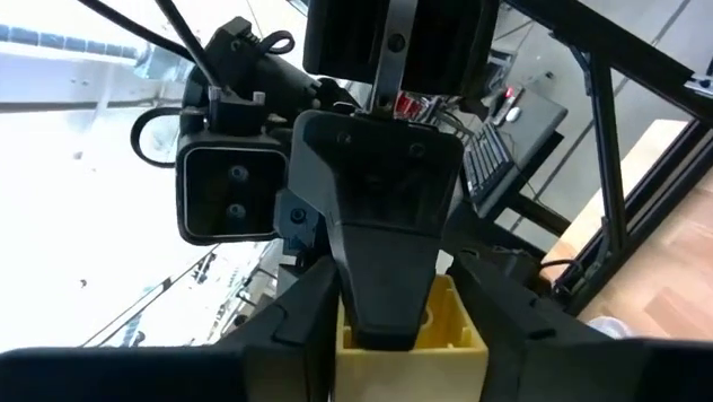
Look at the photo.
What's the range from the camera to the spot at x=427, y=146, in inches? 4.8
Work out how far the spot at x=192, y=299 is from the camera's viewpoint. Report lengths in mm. 4328
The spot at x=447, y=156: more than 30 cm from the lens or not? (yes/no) no
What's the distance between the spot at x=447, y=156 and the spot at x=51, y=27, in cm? 274.6
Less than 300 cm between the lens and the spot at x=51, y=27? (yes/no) yes
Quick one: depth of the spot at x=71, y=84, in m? 2.618
